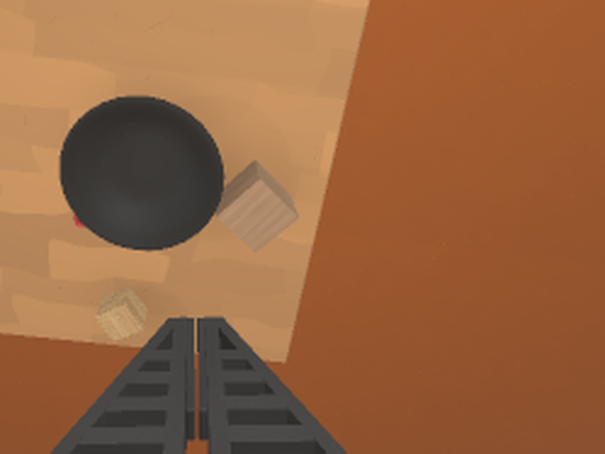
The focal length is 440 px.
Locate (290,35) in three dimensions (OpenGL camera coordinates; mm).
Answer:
(-17, 166, -366)

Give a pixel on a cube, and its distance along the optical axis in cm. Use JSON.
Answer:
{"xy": [256, 207], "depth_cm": 37.9}

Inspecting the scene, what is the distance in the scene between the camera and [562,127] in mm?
1305

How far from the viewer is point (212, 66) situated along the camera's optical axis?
0.363m

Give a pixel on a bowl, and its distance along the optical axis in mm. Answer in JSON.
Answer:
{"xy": [142, 173], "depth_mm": 390}

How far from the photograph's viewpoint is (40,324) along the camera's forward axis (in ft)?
1.477

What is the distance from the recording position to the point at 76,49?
0.331 meters

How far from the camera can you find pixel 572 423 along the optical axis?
1859 millimetres

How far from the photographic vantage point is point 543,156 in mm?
1335

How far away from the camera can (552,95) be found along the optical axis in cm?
125.8

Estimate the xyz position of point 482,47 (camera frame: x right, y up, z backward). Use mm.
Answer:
(400, 447, -1161)

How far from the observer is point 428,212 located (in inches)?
53.25
